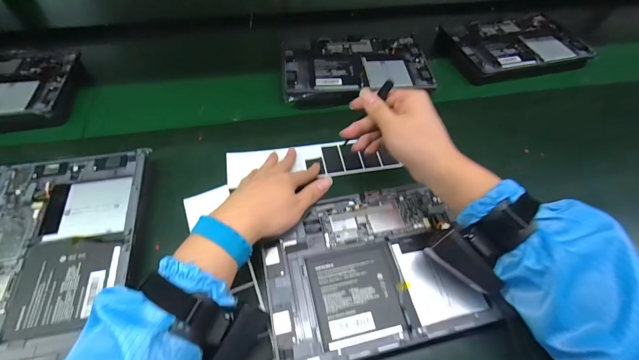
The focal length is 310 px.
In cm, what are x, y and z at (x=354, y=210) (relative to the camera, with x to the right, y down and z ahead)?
(4.2, 3.6, 37.2)

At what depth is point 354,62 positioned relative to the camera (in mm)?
553

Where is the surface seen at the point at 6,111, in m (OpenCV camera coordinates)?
(-0.465, -0.101, 0.464)

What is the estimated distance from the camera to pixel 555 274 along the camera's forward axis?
0.251 m

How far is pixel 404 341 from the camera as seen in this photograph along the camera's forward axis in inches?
11.61

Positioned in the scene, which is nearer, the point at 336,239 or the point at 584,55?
the point at 336,239

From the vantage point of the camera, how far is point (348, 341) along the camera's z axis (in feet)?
0.958

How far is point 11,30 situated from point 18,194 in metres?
0.796

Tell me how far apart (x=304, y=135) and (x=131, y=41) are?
90.7 cm

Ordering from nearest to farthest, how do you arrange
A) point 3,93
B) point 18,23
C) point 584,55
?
1. point 3,93
2. point 584,55
3. point 18,23

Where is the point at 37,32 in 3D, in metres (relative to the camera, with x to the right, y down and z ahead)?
(-0.789, -0.413, 0.872)

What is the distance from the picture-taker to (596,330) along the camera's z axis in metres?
0.237

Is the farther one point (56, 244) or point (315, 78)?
point (315, 78)

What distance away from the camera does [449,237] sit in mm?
295

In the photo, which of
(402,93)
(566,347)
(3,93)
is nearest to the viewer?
(566,347)

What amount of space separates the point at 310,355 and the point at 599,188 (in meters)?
0.519

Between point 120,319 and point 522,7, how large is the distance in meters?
0.921

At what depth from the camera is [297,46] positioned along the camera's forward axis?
575 mm

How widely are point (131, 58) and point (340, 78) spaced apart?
0.900 meters

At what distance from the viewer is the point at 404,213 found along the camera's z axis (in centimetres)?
37.2

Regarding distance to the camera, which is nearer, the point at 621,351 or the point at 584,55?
the point at 621,351

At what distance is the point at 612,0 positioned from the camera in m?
1.115

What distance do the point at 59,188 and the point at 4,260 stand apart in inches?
3.64
